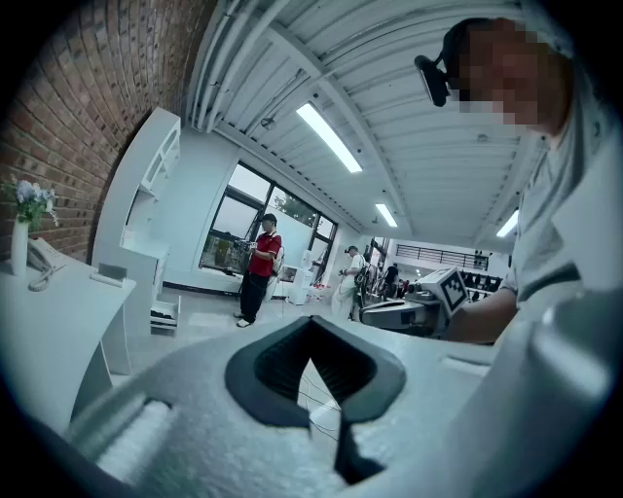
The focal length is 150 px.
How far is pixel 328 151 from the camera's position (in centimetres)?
223.5

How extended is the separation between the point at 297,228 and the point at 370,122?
9.480ft

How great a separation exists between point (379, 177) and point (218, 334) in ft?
11.340

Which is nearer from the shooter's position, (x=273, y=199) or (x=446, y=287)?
(x=446, y=287)

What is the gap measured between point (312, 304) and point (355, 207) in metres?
2.952

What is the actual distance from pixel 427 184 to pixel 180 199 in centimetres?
404.8

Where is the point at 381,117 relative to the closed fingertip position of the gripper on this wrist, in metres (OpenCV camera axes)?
(0.803, -1.574, 1.189)

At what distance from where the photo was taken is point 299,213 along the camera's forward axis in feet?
12.658

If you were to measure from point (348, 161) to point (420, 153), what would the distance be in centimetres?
103.3

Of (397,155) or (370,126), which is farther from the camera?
(397,155)

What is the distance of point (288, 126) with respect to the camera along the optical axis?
1.885m

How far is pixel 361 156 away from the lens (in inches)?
82.34

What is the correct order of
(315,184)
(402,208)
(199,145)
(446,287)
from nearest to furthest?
(446,287)
(199,145)
(402,208)
(315,184)

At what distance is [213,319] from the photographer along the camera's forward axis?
5.304 feet

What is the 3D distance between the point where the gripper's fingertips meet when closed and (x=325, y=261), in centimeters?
468.4

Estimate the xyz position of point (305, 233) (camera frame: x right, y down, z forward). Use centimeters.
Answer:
(-19.5, -33.9, 408.4)

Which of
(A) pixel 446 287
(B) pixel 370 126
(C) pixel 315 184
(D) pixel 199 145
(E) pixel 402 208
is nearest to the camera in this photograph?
(A) pixel 446 287

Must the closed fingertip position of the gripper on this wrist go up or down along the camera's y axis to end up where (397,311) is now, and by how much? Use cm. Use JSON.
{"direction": "down", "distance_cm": 4.9}

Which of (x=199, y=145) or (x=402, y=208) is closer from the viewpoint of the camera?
(x=199, y=145)

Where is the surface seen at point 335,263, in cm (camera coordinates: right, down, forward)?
(74.2, 54.9, 462.2)

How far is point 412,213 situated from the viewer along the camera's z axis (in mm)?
3169

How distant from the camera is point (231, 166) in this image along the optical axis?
223.8cm

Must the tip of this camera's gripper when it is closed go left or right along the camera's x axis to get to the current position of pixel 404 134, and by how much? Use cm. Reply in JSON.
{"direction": "right", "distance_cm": 115.8}

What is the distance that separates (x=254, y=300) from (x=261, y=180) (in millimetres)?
2499

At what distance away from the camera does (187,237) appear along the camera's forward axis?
192.0 centimetres

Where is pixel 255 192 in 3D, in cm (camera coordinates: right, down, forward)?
(-122.1, -116.7, 294.8)

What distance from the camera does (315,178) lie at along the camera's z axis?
10.464ft
